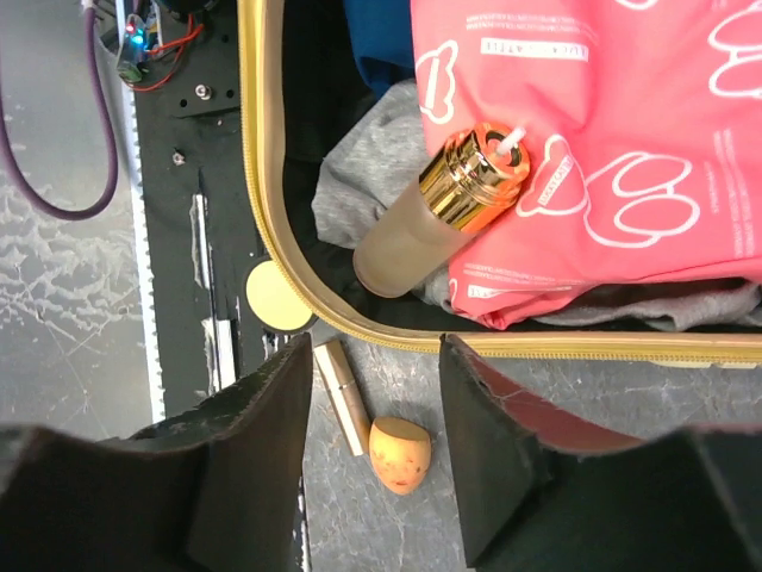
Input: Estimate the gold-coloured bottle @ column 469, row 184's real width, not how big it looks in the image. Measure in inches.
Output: 1.2 inches.
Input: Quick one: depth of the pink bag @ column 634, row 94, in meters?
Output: 0.181 meters.
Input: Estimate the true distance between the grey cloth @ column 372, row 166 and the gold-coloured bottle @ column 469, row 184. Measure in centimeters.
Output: 7.7 centimeters.
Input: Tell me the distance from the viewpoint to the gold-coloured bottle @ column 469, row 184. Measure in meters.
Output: 0.165 meters.
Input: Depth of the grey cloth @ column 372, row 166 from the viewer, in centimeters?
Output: 22.9 centimeters.
